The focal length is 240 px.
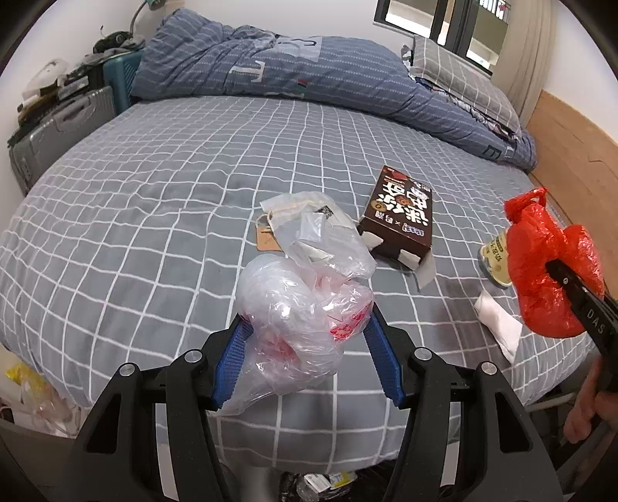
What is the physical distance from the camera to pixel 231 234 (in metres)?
0.267

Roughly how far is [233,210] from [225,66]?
2.431 ft

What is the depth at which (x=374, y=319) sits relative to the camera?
9.9 cm

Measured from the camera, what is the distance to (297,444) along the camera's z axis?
0.501 feet

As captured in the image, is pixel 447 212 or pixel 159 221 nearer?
pixel 159 221

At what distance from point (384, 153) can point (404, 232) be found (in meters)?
0.371

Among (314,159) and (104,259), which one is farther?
(314,159)

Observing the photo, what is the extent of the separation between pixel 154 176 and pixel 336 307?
388 mm

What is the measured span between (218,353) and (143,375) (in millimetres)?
31

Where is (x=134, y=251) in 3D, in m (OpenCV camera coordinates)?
(-0.200, -0.003, 0.223)

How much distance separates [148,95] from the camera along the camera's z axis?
2.023 ft

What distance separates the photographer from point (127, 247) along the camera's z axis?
22.3cm

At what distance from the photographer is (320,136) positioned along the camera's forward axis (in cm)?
53.4

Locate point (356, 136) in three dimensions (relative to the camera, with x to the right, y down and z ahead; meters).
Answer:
(0.138, -0.326, 0.593)

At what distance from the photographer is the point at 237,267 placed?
0.780 feet

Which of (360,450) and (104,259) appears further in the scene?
(104,259)

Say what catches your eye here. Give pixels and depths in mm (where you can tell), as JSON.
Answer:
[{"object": "grey checked bed", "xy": [155, 185], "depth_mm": 311}, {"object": "crumpled clear plastic bag", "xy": [305, 309]}]

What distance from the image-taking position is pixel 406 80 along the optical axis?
670mm
